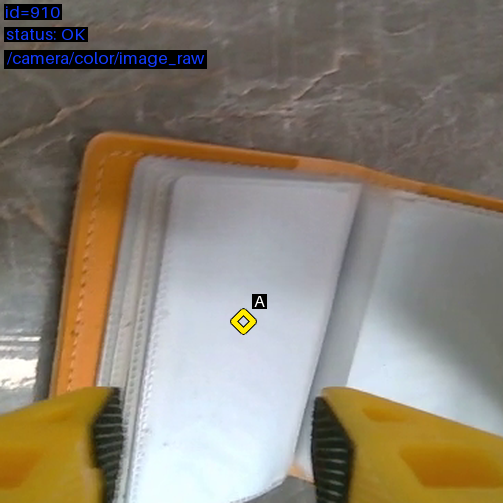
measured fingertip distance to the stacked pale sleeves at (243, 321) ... 4.0 centimetres
